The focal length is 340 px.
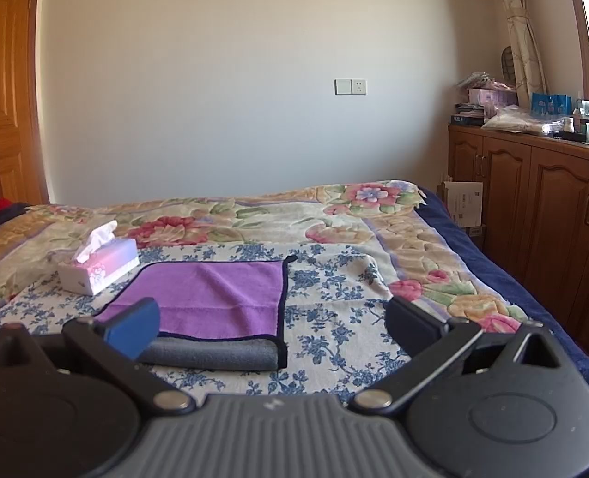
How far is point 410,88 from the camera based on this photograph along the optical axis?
1.667 meters

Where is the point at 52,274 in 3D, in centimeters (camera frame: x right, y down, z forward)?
(-51.0, 8.3, 59.2)

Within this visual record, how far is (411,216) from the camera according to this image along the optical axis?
36.12 inches

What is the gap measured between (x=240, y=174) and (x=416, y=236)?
1.247 meters

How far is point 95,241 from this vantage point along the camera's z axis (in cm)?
55.2

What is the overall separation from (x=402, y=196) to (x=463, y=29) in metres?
1.341

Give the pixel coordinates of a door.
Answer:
(13, 92)

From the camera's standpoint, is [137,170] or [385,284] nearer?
[385,284]

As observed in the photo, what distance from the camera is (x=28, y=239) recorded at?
76.6 centimetres

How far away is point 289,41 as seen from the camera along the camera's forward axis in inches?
62.07

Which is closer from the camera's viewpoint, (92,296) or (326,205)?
(92,296)

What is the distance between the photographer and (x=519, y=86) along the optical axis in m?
1.288

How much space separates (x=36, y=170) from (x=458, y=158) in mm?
2476

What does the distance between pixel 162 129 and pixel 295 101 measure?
74.5 centimetres

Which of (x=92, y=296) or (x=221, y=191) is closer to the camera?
(x=92, y=296)

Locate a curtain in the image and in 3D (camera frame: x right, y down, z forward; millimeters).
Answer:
[517,9], at (1126, -1095, 1122)

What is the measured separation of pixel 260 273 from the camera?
0.589 metres

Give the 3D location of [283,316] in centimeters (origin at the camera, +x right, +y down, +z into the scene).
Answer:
(-1.4, 10.4, 45.1)

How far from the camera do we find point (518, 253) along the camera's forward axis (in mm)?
1194
